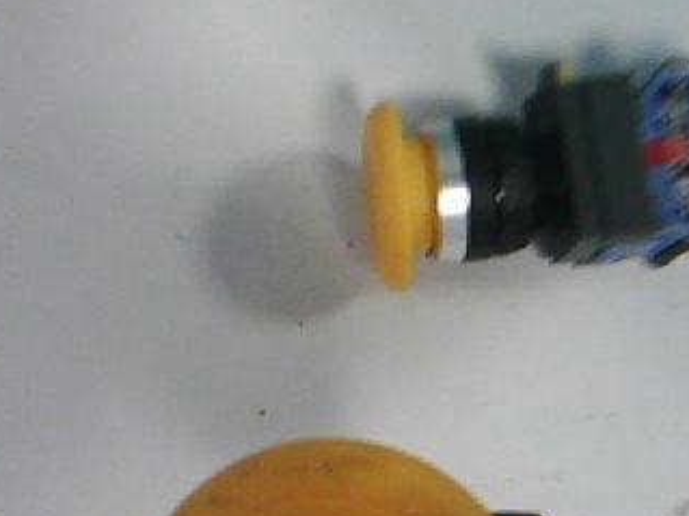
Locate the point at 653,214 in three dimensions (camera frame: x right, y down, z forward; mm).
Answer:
(60, -8, 206)

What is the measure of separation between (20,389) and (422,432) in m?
0.088

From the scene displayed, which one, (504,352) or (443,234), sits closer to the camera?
(443,234)

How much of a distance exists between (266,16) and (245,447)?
3.86 inches

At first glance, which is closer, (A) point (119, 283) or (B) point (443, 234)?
(B) point (443, 234)

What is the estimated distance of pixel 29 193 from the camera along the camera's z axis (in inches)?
9.42

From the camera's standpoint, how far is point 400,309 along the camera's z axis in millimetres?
233

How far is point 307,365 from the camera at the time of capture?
23.1 centimetres

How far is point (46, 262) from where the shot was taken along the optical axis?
0.237 m

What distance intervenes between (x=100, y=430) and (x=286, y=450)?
14.9 centimetres

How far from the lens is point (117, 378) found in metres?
0.232

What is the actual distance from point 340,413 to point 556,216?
6.3 centimetres

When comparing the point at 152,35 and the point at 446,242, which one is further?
the point at 152,35

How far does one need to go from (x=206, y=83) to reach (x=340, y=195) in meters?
0.040

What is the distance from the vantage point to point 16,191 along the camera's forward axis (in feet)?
0.786

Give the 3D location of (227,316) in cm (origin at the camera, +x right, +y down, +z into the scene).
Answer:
(-2.6, 1.3, 23.4)

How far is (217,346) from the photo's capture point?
233 millimetres

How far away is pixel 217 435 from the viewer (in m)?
0.230

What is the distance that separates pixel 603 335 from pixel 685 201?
0.038 meters

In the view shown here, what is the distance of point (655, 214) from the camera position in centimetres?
20.6

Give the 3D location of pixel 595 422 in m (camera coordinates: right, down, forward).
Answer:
(0.054, 0.035, 0.229)
